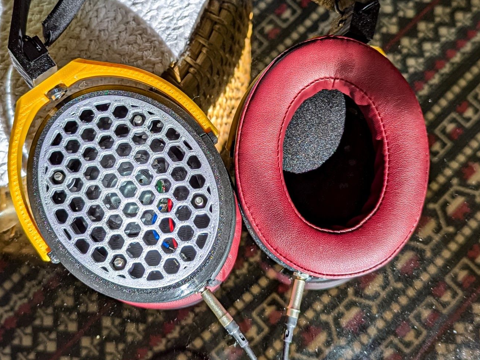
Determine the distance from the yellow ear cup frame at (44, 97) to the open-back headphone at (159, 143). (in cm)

5.4

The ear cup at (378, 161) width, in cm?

8.8

